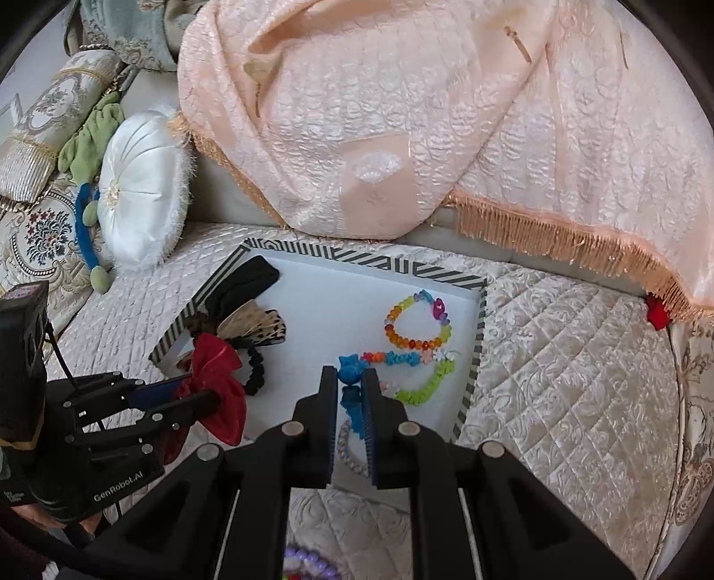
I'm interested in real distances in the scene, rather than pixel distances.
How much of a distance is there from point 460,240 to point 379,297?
0.13 metres

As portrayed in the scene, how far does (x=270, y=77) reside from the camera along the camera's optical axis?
0.30 m

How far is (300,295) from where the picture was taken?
331 mm

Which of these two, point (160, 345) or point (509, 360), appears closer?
point (509, 360)

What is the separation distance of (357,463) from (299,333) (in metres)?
0.15

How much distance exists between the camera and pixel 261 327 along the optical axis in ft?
0.93

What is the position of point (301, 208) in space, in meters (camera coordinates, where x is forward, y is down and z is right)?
(0.383, -0.143, -0.065)

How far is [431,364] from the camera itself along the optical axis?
242 mm

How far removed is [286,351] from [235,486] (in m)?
0.22

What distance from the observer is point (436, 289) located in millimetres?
292

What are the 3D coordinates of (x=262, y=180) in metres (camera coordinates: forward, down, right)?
(0.359, -0.183, -0.122)

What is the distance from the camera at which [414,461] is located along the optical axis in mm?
64

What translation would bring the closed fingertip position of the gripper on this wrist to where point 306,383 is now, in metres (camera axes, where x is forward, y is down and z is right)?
(0.125, 0.038, -0.038)

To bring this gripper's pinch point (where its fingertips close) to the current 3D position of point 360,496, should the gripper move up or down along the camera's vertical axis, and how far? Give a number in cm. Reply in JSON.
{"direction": "down", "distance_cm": 11.7}

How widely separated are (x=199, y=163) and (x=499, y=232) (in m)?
0.53

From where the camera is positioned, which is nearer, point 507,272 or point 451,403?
point 451,403

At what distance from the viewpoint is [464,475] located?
0.06m

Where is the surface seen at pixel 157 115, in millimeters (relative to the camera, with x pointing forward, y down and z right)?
(357, -388, -384)

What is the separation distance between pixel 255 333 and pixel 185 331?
113 millimetres

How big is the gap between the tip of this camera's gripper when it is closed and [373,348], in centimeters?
13.9

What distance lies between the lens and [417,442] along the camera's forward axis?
68 mm

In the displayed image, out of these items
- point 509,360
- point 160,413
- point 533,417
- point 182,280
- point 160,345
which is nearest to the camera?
point 160,413

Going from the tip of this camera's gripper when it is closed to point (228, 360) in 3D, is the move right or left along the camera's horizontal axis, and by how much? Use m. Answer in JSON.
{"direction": "left", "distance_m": 0.085}

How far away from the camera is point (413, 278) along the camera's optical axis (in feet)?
0.98

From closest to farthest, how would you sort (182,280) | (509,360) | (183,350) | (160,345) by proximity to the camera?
(509,360), (160,345), (183,350), (182,280)

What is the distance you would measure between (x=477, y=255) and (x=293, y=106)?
32.9cm
